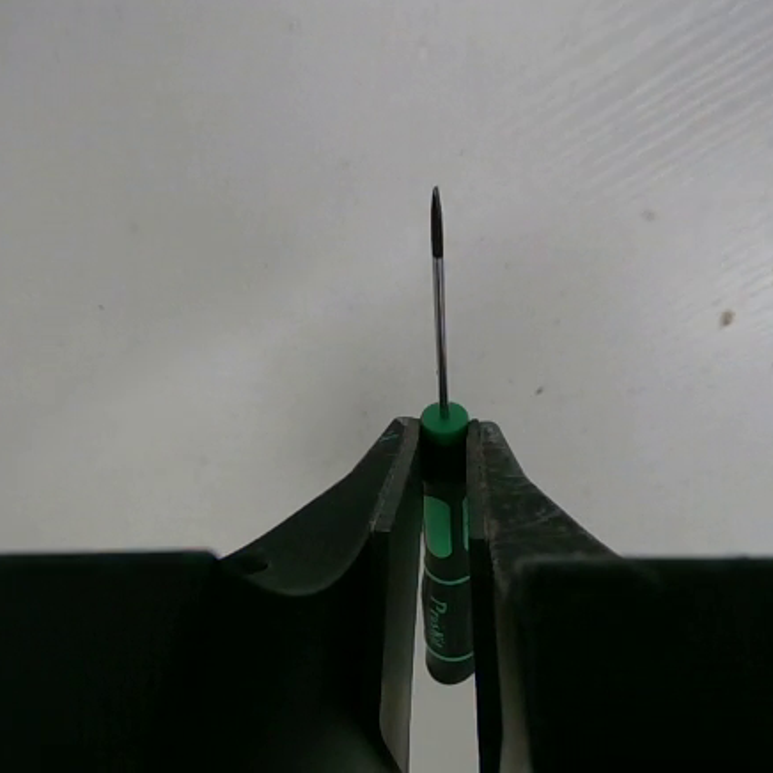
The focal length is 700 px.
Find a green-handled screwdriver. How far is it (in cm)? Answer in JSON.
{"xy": [444, 419], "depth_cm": 14.1}
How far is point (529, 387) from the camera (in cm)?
25.1
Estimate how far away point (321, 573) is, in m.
0.071
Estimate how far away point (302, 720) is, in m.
0.058
